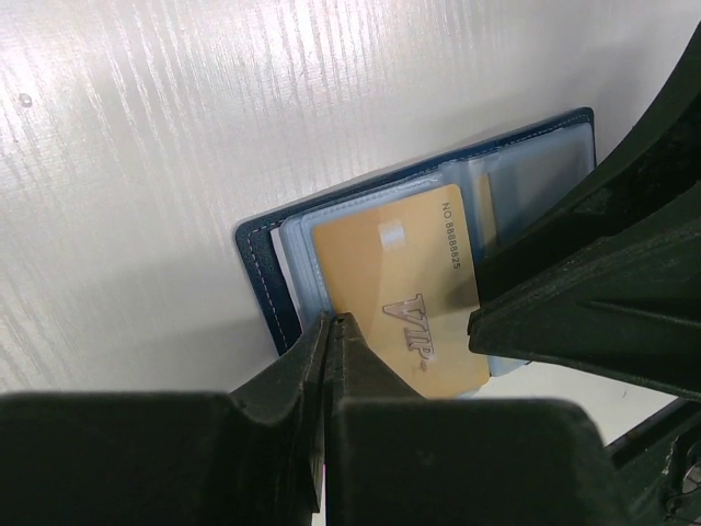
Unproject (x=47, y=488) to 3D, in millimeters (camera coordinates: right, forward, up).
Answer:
(-21, 30, -15)

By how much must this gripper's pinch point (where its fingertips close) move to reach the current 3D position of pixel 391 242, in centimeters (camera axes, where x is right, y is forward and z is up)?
(2.0, 0.1, 2.8)

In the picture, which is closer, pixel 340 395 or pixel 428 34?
pixel 340 395

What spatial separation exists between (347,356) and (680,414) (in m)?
0.340

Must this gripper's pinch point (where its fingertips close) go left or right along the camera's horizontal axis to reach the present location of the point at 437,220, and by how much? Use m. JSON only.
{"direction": "right", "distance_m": 0.037}

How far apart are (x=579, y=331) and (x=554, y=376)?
4.56 inches

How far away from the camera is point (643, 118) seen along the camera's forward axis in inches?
5.57

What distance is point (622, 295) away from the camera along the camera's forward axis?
0.122 meters

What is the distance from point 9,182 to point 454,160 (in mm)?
136

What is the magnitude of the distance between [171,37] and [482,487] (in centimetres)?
12.8

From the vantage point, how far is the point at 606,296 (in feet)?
0.404

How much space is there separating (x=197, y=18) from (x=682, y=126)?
14.4cm

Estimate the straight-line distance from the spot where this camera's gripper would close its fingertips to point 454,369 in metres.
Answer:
0.058

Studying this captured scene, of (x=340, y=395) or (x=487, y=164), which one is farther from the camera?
(x=487, y=164)

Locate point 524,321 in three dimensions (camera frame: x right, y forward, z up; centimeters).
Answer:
(5.3, 13.3, -1.7)

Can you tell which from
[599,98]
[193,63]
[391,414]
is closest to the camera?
[391,414]

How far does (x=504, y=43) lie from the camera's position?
15.8 centimetres

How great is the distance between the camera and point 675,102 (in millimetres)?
131

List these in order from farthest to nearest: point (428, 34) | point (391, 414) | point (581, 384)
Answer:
1. point (581, 384)
2. point (428, 34)
3. point (391, 414)

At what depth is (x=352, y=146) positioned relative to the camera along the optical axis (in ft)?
0.475

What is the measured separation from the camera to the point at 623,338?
12.9 cm

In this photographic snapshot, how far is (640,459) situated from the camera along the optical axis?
1.001 feet

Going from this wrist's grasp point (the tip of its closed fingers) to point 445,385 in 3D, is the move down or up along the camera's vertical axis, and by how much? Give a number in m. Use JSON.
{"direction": "down", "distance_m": 0.029}

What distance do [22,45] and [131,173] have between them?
0.036 metres

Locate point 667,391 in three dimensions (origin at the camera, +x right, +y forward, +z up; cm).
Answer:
(9.4, 12.7, -3.7)

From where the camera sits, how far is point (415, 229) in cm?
15.2
